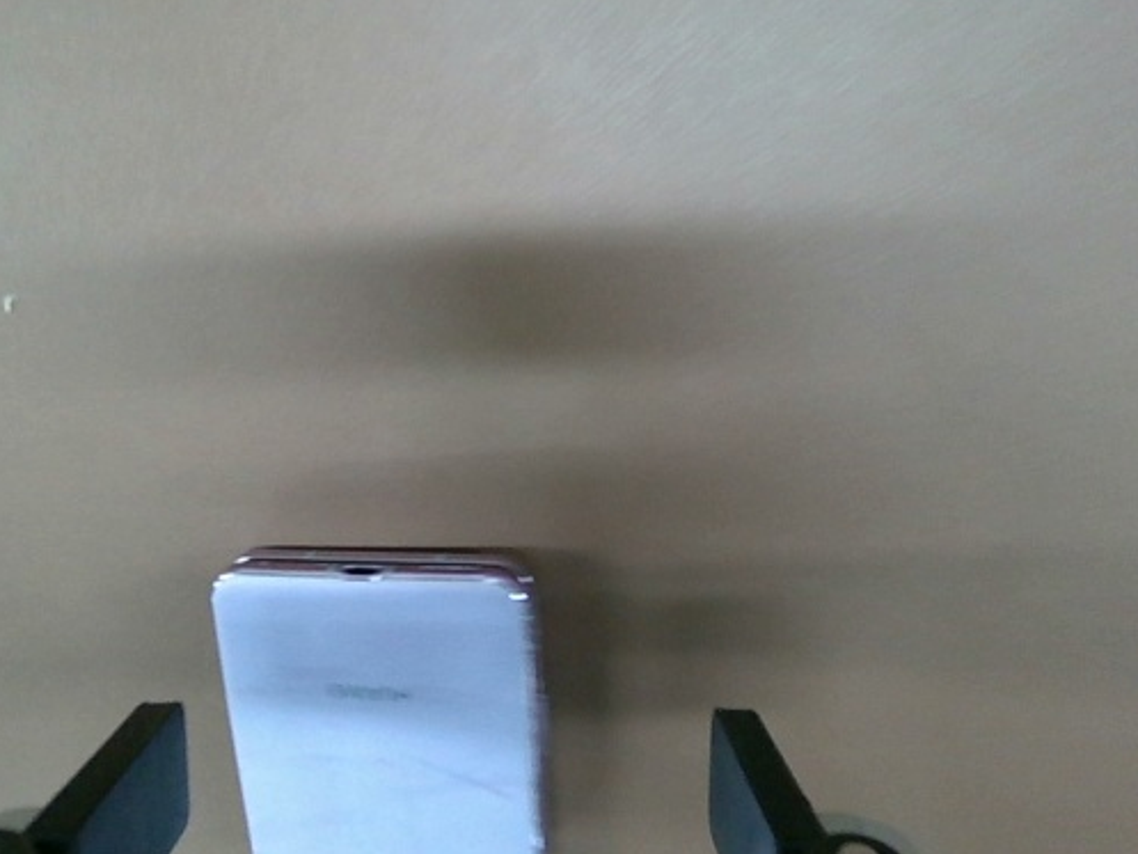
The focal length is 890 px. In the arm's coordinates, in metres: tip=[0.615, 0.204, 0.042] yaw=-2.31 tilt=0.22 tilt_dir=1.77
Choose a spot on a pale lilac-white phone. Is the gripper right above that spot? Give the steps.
Pale lilac-white phone: at (385, 697)
Going straight down, the gripper lands at: (476, 643)
Gap right in the picture ≈ -0.022 m
Gap up in the picture ≈ -0.015 m
Picture right, in the arm's axes = (cos(yaw), sin(yaw)) = (cos(-2.31), sin(-2.31)) = (-0.674, -0.739)
Picture up, in the arm's axes = (-sin(yaw), cos(yaw)) = (0.739, -0.674)
Move = gap right * picture right + gap up * picture up = -0.022 * (-0.674, -0.739) + (-0.015) * (0.739, -0.674) = (0.004, 0.026) m
Goal = tip + move = (0.615, 0.204) + (0.004, 0.026) = (0.619, 0.230) m
Length of the move = sqrt(0.004^2 + 0.026^2) = 0.026 m
Lined up (within 0.02 m)? 0.026 >= 0.02, so no
